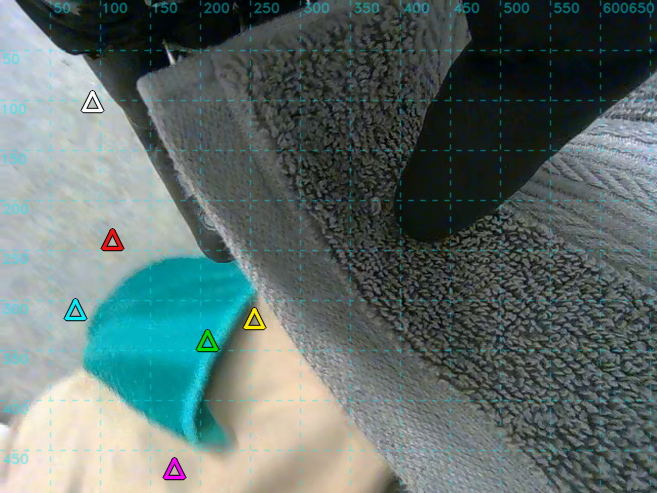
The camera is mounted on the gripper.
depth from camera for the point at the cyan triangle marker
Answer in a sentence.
The camera is 55.1 cm from the point at the cyan triangle marker.
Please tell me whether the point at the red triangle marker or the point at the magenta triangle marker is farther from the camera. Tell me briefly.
Probably the point at the red triangle marker.
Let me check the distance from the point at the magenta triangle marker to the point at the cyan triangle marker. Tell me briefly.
Best guess: 44.1 cm.
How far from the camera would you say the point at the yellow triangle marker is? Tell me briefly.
24.6 cm or so.
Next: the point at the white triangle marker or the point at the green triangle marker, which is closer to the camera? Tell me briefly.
the point at the green triangle marker
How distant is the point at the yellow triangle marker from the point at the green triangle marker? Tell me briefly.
Straight line: 3.1 cm.
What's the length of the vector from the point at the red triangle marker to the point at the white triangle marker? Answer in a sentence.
That's roughly 18.3 cm.
